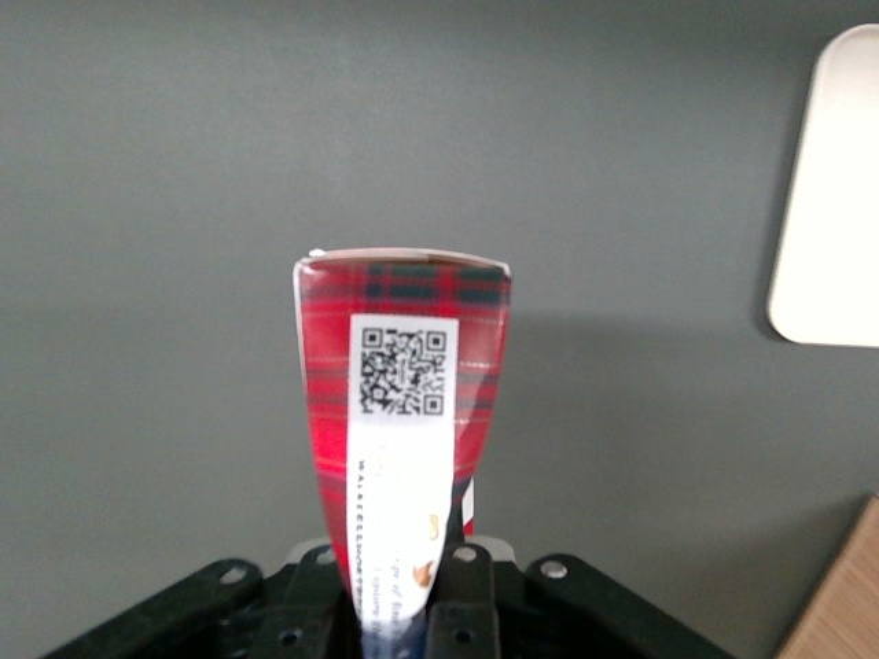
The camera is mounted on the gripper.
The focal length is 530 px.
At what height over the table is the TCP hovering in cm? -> 33.2 centimetres
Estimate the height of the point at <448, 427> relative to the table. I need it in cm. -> 39.5 centimetres
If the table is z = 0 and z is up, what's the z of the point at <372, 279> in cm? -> 39.2 centimetres
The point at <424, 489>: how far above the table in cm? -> 39.6 centimetres
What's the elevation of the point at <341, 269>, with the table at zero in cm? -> 39.1 centimetres
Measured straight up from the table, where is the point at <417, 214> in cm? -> 0.0 centimetres
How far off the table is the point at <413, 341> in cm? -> 39.4 centimetres
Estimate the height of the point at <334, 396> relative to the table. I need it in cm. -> 39.4 centimetres
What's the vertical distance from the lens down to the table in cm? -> 47.8 centimetres
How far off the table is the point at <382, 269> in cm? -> 39.2 centimetres
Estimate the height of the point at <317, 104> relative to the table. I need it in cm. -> 0.0 centimetres
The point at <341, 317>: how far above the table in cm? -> 39.3 centimetres
